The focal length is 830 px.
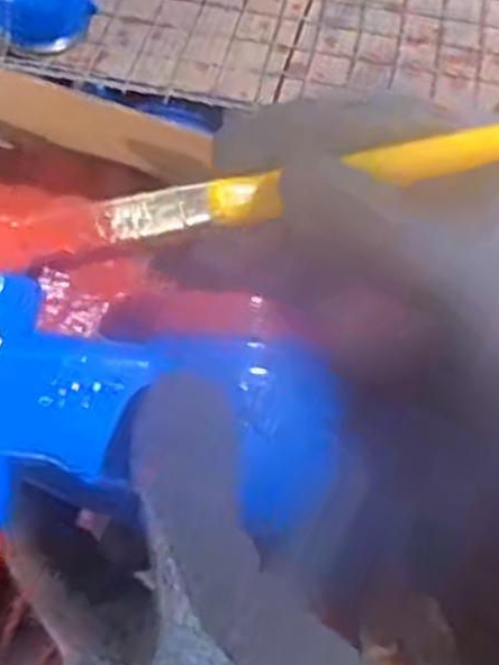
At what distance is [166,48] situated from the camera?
0.67 meters

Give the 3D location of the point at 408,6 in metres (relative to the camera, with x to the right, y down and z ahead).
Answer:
(0.140, -0.288, 0.693)

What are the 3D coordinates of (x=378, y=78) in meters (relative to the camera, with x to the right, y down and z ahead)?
(0.107, -0.211, 0.661)

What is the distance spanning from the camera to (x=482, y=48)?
67.2cm

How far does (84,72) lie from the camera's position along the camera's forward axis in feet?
2.16

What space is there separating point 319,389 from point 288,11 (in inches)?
20.91

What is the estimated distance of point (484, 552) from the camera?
27.99 inches

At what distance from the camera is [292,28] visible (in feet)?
2.24

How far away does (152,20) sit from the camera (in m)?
0.69

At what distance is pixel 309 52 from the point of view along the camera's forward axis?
67.0 cm

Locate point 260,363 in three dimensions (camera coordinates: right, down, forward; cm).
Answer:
(0.4, 0.8, 25.3)

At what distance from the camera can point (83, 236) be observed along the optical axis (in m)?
0.23

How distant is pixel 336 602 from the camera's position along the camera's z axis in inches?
27.91
